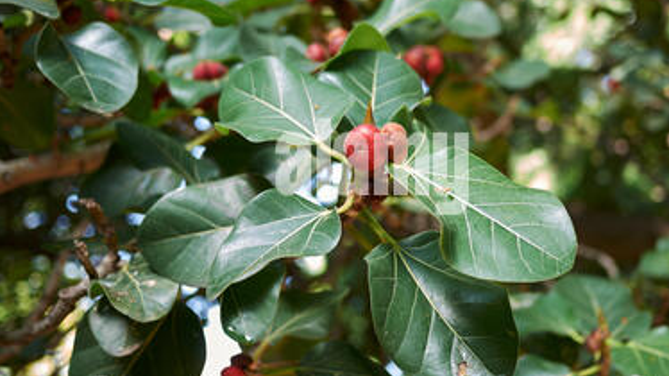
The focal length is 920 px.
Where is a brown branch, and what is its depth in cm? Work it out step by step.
Location: (102, 224)
Opposite edges: (86, 199), (117, 253)
Apparent span = √((117 - 86)² + (253 - 199)²) = 62 px
True span ≈ 2.5 cm
Depth = focal length · true span / apparent span = 920 · 2.5 / 62 = 37.1 cm
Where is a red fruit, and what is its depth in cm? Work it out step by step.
Location: (365, 147)
Opposite edges: (360, 124), (372, 170)
Apparent span = √((372 - 360)² + (170 - 124)²) = 48 px
True span ≈ 1.8 cm
Depth = focal length · true span / apparent span = 920 · 1.8 / 48 = 34.5 cm
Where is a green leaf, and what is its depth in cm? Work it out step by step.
Location: (489, 217)
Opposite edges: (405, 162), (567, 269)
Apparent span = √((567 - 405)² + (269 - 162)²) = 194 px
True span ≈ 6.9 cm
Depth = focal length · true span / apparent span = 920 · 6.9 / 194 = 32.7 cm
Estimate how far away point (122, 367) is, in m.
0.376
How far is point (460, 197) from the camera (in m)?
0.331
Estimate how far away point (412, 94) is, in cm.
39.1
